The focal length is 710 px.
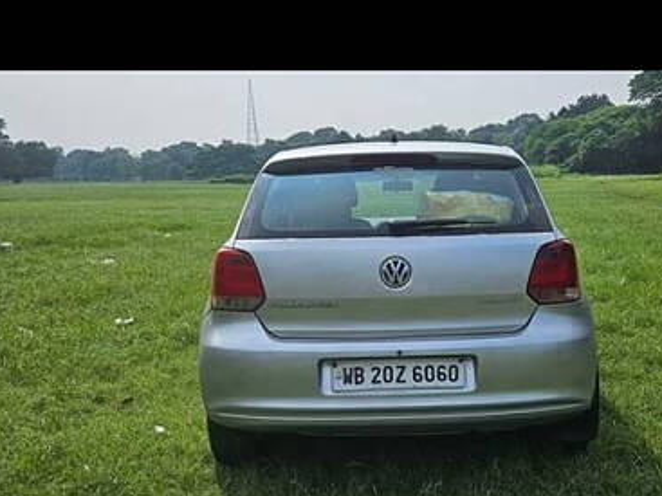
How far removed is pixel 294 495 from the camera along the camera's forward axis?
9.75 feet

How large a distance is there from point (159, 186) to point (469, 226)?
33330 mm

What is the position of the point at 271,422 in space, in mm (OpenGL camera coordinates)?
(-232, -691, -2824)

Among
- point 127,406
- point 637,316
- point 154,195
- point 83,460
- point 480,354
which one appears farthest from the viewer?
point 154,195

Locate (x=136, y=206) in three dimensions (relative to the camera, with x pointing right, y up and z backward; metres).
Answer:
(-5.62, 1.18, -21.78)

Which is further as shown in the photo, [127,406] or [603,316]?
[603,316]

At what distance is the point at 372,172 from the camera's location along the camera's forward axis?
3075 millimetres

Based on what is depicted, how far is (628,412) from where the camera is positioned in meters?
3.62

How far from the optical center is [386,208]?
2960 mm

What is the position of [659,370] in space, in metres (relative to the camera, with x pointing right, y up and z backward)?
(2.05, -0.76, -4.23)

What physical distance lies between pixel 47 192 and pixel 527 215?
93.6 feet

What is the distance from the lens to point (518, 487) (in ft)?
9.45

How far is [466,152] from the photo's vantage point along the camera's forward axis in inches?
123

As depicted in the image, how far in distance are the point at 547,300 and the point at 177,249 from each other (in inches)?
339

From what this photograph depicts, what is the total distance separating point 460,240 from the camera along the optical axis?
2.80m

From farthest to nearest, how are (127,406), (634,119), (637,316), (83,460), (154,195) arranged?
(634,119), (154,195), (637,316), (127,406), (83,460)

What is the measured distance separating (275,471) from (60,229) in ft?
35.1

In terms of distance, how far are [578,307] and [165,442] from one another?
208 centimetres

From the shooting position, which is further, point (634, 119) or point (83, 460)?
point (634, 119)

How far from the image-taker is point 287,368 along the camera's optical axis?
9.11ft

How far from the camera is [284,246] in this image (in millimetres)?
2879

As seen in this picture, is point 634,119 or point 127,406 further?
point 634,119

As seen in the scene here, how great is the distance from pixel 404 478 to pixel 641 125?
1608 inches
